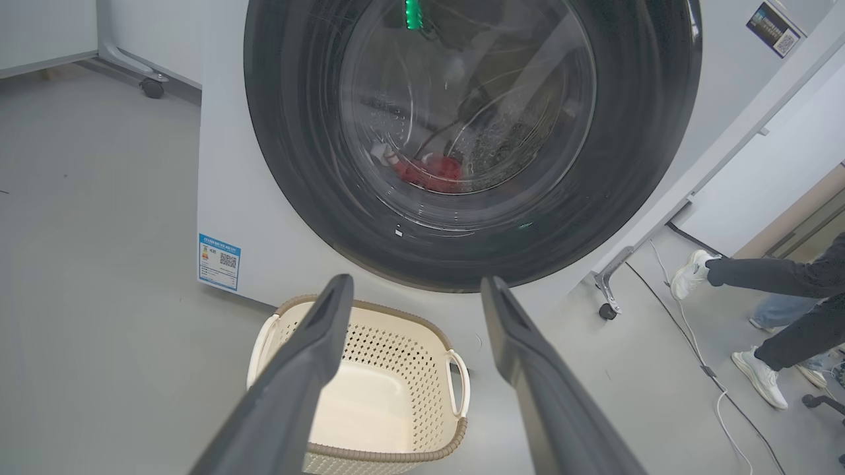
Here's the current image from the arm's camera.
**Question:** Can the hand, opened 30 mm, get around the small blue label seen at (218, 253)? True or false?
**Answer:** false

